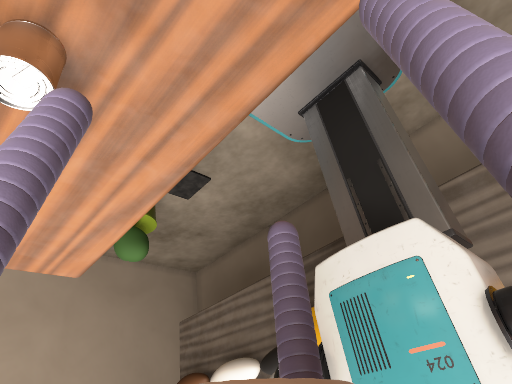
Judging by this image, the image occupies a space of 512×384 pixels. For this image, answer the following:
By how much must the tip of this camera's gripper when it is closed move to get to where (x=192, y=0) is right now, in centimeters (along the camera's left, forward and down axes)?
(5.5, 16.9, -15.5)

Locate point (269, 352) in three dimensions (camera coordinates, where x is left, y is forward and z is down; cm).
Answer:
(-5.1, 122.8, 60.8)

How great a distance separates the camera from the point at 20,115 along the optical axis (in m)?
0.382

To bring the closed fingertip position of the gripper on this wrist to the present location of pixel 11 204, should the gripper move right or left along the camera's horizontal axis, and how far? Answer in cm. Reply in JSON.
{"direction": "left", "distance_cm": 5.5}

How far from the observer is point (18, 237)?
80 mm

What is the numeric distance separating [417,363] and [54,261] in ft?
2.288

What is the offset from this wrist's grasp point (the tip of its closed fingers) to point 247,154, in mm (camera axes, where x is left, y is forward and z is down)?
(39, 1553, -169)

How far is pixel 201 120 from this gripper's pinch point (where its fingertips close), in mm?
304

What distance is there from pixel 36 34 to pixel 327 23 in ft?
0.929

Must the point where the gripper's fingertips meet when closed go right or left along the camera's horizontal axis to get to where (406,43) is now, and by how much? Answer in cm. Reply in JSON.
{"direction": "right", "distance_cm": 3.9}

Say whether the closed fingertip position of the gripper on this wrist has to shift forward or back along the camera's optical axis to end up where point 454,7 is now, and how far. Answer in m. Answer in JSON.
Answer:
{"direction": "back", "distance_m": 0.070}

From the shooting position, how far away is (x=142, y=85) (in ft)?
1.224

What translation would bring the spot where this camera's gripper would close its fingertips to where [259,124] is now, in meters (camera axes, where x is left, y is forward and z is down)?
(-0.022, 1.394, -0.292)

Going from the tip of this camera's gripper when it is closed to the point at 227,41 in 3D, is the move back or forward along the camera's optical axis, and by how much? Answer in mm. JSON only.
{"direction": "forward", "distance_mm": 207}

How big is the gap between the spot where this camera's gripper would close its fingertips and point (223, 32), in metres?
0.244

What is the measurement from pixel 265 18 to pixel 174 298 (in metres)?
2.546

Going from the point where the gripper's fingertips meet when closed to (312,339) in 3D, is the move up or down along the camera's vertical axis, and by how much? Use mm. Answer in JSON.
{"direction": "down", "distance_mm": 87}

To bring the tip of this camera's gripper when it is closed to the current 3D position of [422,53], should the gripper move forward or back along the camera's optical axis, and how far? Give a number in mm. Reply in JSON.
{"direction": "back", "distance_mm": 72}

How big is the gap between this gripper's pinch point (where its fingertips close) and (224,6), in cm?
23.6

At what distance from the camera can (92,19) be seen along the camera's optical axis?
0.308 meters
